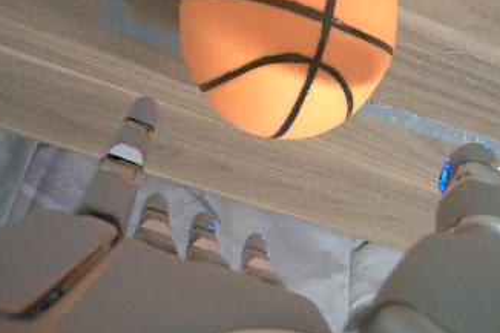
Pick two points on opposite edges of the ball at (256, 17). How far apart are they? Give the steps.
True size ≈ 10.1 cm
Edges: (178, 17), (396, 17)
Apparent size = 396 − 178 = 218 px
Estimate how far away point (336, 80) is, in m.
0.155
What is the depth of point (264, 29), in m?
0.145
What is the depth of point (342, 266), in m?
0.533
